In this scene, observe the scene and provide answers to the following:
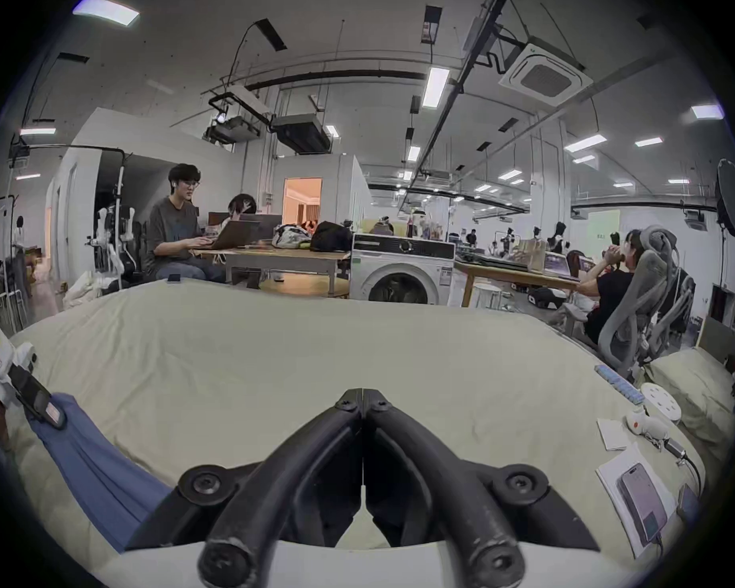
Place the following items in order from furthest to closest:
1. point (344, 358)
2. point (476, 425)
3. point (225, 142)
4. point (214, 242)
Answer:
point (225, 142) > point (214, 242) > point (344, 358) > point (476, 425)

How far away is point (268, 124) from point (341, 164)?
2.293 metres

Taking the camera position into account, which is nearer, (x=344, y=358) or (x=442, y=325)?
(x=344, y=358)

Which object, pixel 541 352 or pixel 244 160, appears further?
pixel 244 160

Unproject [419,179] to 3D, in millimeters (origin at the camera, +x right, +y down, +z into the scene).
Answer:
(1939, -4180, 7497)

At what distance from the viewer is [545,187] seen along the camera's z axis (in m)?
4.424

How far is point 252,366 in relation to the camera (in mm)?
406

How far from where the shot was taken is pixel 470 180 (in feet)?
24.104

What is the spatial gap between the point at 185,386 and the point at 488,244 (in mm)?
8331

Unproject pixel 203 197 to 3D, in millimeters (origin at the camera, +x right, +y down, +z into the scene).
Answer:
(-3774, -2228, 4018)

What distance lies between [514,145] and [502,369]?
316.33 inches

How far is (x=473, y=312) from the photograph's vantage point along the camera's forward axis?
94.3 cm

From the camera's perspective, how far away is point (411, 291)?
1.334 m

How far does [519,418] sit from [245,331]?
659mm

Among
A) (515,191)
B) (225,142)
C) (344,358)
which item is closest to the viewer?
(344,358)

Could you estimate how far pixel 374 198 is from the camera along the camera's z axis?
25.172 ft

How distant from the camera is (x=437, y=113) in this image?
5508 mm

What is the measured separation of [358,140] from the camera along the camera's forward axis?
6910 mm

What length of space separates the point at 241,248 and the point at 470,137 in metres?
8.937

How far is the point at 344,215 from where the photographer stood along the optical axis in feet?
19.456

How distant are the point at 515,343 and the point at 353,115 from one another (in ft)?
27.307

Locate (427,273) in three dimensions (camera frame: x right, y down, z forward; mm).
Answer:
(338, -116, 1245)

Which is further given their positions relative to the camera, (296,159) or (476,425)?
(296,159)
